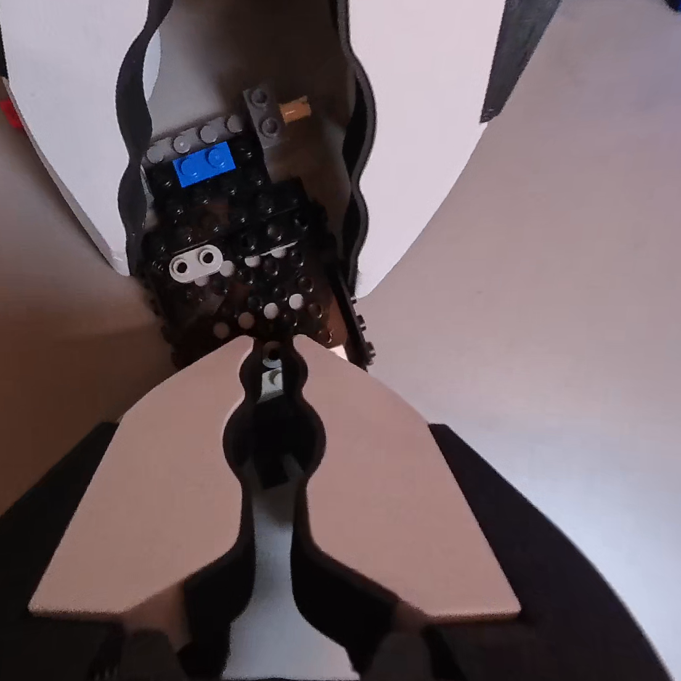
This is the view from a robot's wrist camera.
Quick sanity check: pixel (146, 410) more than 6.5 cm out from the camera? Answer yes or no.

yes

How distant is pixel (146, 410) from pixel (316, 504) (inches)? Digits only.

1.6

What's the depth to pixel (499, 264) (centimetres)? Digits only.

15.8

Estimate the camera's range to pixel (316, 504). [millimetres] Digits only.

77

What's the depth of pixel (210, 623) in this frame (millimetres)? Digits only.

67

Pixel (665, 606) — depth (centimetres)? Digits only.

16.4

